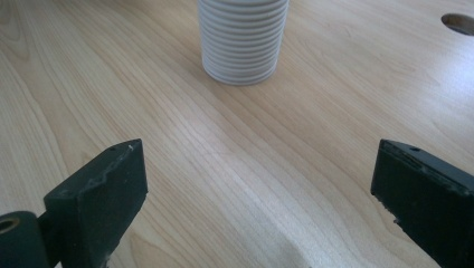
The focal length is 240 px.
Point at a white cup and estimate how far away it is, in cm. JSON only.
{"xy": [240, 24], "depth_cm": 17.2}
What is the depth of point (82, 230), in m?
0.058
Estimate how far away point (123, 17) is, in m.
0.280
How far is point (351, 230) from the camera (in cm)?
15.1
